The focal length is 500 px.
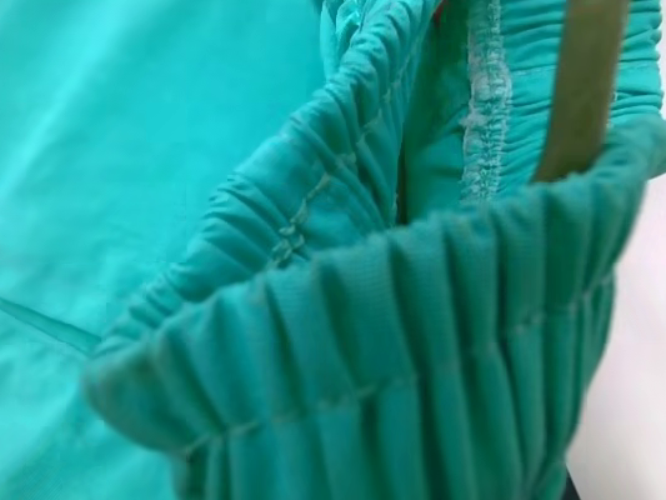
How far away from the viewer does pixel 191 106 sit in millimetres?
156

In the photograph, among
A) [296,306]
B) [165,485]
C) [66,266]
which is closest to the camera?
[296,306]

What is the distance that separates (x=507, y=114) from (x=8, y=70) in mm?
145

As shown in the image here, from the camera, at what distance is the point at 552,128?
0.062 metres

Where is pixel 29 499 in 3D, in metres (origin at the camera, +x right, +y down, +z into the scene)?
(-0.078, 0.064, 0.127)

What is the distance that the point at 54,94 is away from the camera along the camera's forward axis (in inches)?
5.97

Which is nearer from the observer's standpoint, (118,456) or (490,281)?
(490,281)

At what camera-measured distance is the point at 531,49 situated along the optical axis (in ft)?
0.344

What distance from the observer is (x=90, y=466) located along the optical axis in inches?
4.98

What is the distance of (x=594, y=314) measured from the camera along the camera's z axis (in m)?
0.056

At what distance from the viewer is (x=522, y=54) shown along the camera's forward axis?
10.7 centimetres

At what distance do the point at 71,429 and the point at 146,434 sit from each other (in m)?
0.099

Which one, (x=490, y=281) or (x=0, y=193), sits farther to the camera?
(x=0, y=193)

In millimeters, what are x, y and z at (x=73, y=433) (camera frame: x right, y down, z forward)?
(-68, 48, 129)

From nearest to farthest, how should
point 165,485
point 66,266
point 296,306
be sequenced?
point 296,306 < point 165,485 < point 66,266

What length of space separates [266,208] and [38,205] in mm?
118

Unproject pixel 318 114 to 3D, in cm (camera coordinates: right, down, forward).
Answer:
(-0.2, -1.8, 6.5)

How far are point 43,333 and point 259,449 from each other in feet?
0.406

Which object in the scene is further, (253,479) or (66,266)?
(66,266)

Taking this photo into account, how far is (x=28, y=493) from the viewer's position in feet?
0.418

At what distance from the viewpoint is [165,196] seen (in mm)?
154

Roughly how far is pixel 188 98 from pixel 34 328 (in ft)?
0.272

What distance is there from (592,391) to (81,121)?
175 millimetres
